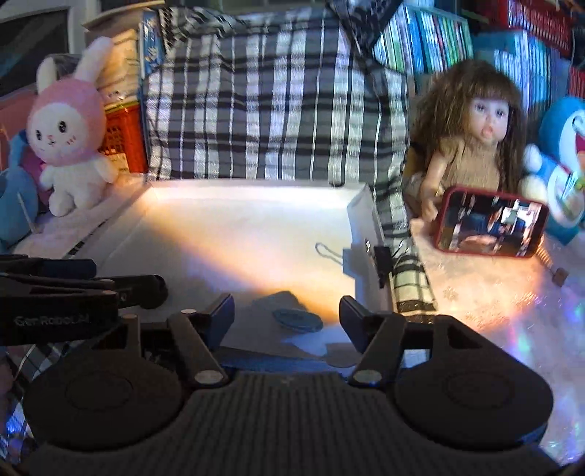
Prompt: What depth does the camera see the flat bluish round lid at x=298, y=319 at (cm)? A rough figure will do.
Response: 20

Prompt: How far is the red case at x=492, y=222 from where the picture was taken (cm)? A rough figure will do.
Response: 25

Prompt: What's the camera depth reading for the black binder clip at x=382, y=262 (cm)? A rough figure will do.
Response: 22

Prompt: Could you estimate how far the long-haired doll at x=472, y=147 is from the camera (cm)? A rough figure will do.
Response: 28

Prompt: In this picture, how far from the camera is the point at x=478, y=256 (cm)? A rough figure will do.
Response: 27

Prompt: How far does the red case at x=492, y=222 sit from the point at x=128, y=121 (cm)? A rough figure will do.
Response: 57

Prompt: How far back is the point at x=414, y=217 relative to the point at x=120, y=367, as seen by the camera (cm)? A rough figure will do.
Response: 25

